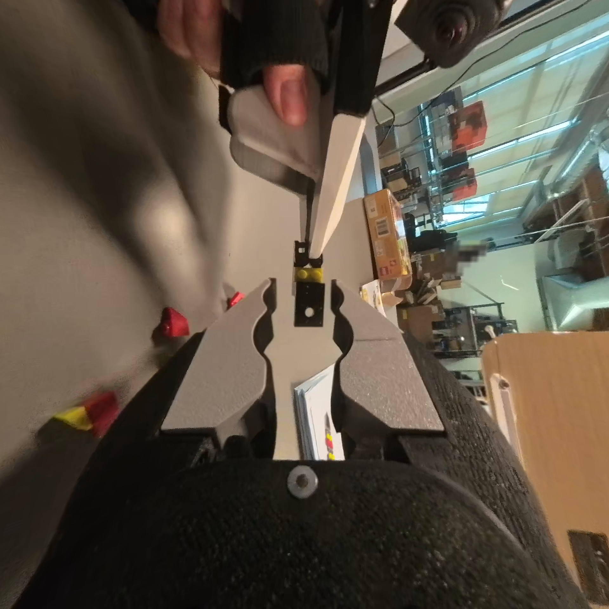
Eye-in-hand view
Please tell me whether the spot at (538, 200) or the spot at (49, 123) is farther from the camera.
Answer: The spot at (538, 200)
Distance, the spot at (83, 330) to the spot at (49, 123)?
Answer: 79 mm
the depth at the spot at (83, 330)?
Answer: 96 mm
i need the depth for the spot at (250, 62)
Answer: 98 mm
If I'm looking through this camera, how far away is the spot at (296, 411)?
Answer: 208 mm
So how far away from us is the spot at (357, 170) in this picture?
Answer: 467 mm
